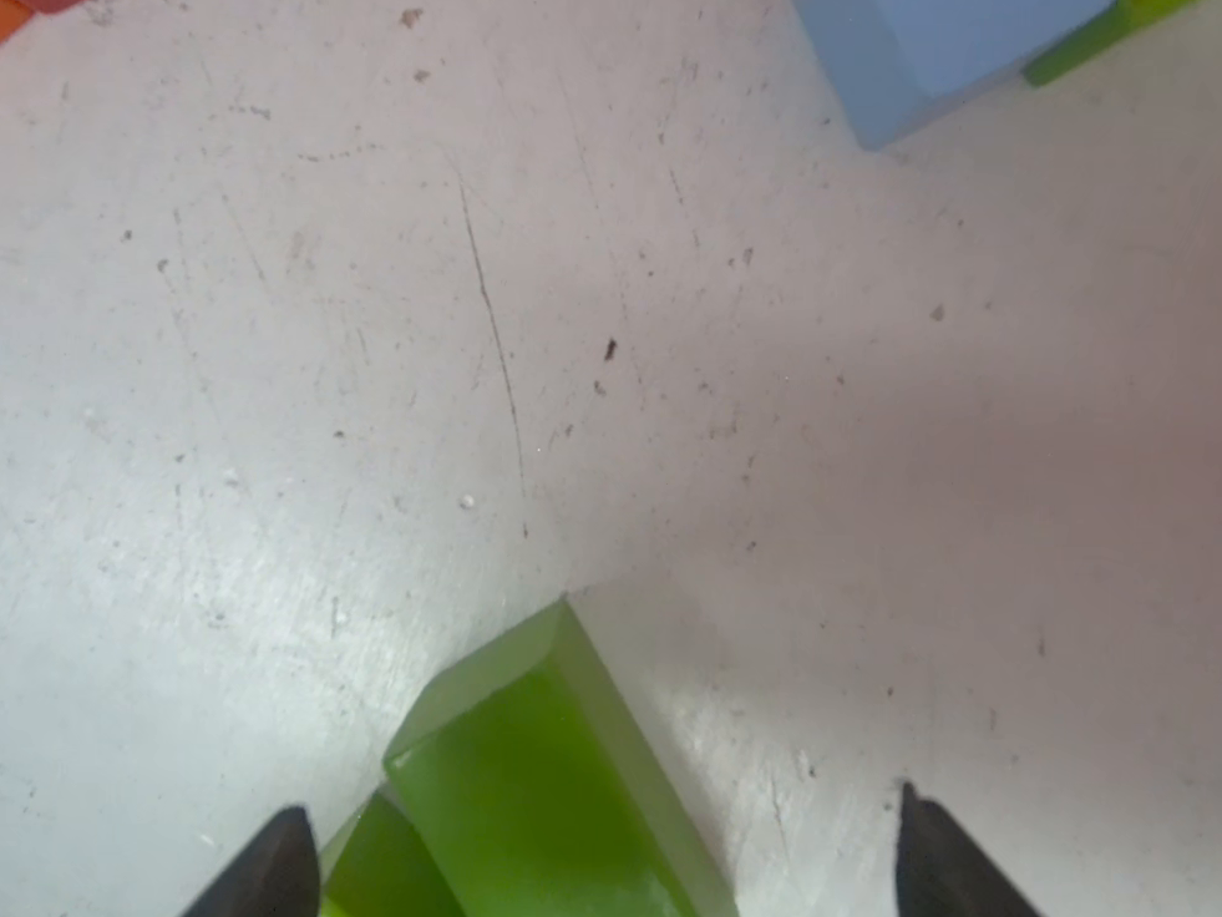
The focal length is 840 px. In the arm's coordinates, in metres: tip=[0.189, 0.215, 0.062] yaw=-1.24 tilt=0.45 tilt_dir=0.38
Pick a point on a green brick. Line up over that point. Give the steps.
Green brick: at (573, 870)
Where the gripper would land: (630, 705)
Error right in the image ≈ -0.008 m
Error up in the image ≈ -0.018 m
Image right, in the arm's axes = (cos(yaw), sin(yaw)) = (cos(-1.24), sin(-1.24)) = (0.325, -0.946)
Image up, in the arm's axes = (-sin(yaw), cos(yaw)) = (0.946, 0.325)
Move = error right * image right + error up * image up = -0.008 * (0.325, -0.946) + (-0.018) * (0.946, 0.325) = (-0.020, 0.002) m
Target = tip + move = (0.189, 0.215) + (-0.020, 0.002) = (0.169, 0.217) m
Distance to move = sqrt((-0.020)^2 + 0.002^2) = 0.02010 m
Lined up before the move (within 0.02 m)? 0.02010 >= 0.02, so no
